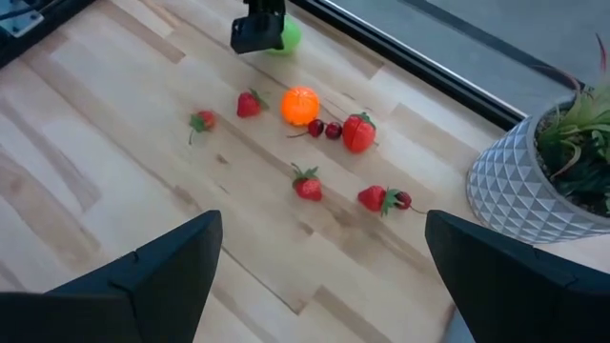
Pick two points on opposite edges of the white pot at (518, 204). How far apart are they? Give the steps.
True size ≈ 11.7 cm
Edges: (494, 143), (557, 241)
Size in pixels = sqrt((557 - 494)^2 + (241 - 143)^2) = 117 px
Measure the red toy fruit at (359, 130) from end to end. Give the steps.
True size ≈ 4.8 cm
Edges: (359, 114), (359, 152)
Size in pixels = 152 - 114 = 38 px
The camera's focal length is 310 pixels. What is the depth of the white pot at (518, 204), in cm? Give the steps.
Depth = focal length * true size / size in pixels = 310 * 11.7 / 117 = 31.0 cm
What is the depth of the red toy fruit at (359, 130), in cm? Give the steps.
Depth = focal length * true size / size in pixels = 310 * 4.8 / 38 = 39.2 cm
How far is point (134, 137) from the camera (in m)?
0.427
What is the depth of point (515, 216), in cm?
32.3
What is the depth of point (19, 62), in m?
0.475
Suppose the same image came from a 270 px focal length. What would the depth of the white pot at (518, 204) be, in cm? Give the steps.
Depth = focal length * true size / size in pixels = 270 * 11.7 / 117 = 27.0 cm
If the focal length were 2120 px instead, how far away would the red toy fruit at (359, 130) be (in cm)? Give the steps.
Depth = focal length * true size / size in pixels = 2120 * 4.8 / 38 = 267.8 cm
